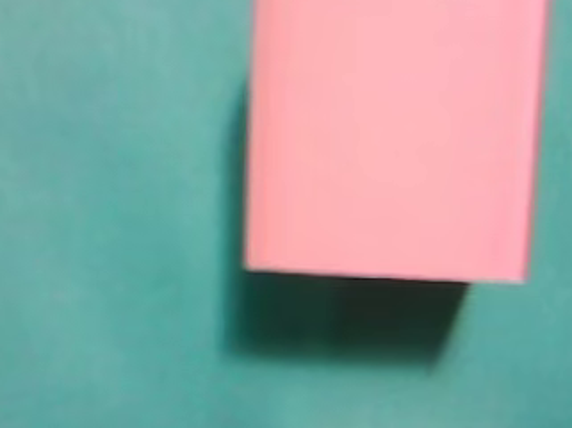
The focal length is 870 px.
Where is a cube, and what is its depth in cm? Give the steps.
Position in the image: (398, 90)
Opposite edges: (250, 118), (538, 133)
Size in pixels = √((538 − 250)² + (133 − 118)²) = 288 px
Real size ≈ 2.9 cm
Depth = focal length × real size ÷ size in pixels = 870 × 2.9 ÷ 288 = 8.8 cm
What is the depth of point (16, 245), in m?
0.120
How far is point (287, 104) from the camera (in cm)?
8.7
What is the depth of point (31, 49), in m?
0.116
